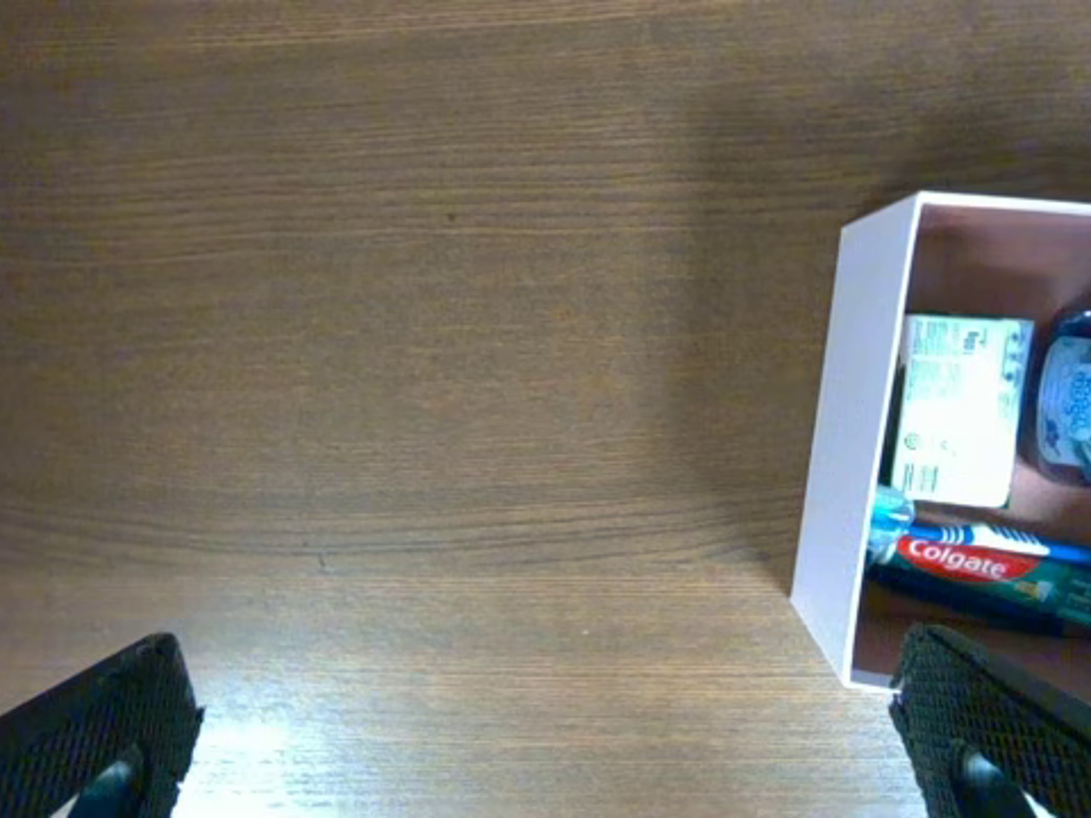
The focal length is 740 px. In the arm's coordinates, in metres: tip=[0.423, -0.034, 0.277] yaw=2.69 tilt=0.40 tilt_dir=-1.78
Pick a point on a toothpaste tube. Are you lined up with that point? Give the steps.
Toothpaste tube: at (1035, 591)
Going straight down, the gripper lands at: (609, 438)
Error right in the image ≈ 0.204 m
Error up in the image ≈ -0.069 m
Image right, in the arm's axes = (cos(yaw), sin(yaw)) = (cos(2.69), sin(2.69)) = (-0.900, 0.436)
Image up, in the arm's axes = (-sin(yaw), cos(yaw)) = (-0.436, -0.900)
Move = error right · image right + error up · image up = 0.204 · (-0.900, 0.436) + (-0.069) · (-0.436, -0.900) = (-0.154, 0.151) m
Goal = tip + move = (0.423, -0.034) + (-0.154, 0.151) = (0.269, 0.117) m
Length of the move = √((-0.154)² + 0.151²) = 0.216 m
Lined up (within 0.02 m)? 0.216 ≥ 0.02, so no
